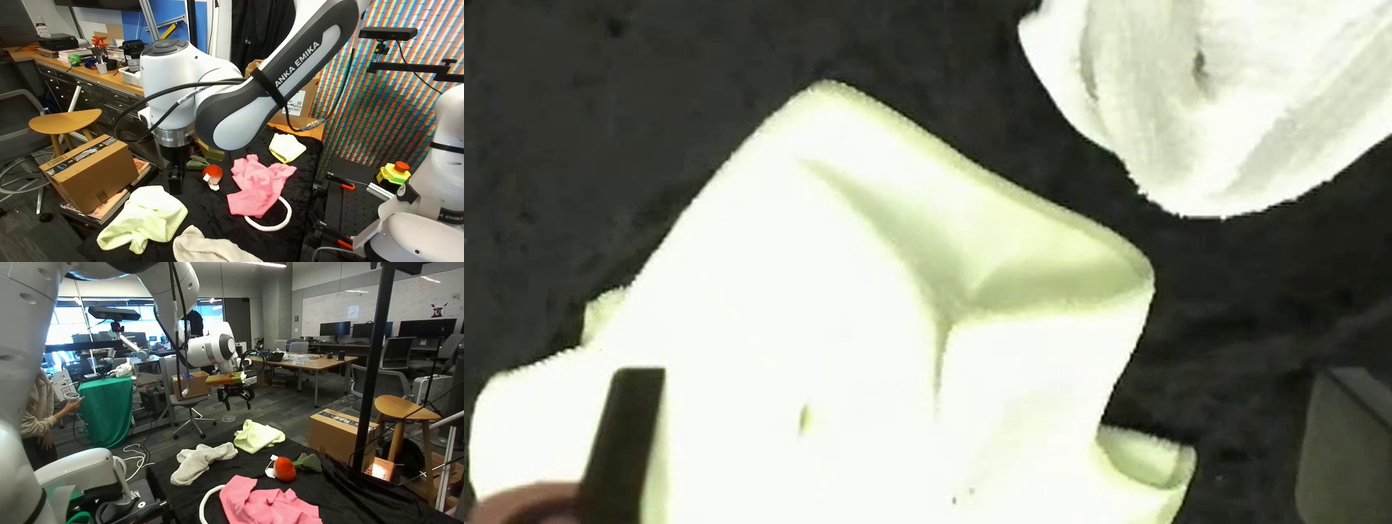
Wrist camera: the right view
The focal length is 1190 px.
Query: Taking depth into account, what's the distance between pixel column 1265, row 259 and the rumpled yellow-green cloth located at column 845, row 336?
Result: 13.2 cm.
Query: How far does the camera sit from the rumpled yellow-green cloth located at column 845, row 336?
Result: 37.0 cm.
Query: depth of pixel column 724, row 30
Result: 36.3 cm.
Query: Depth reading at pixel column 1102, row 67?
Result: 35.3 cm.
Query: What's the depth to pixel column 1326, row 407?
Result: 16.4 cm.
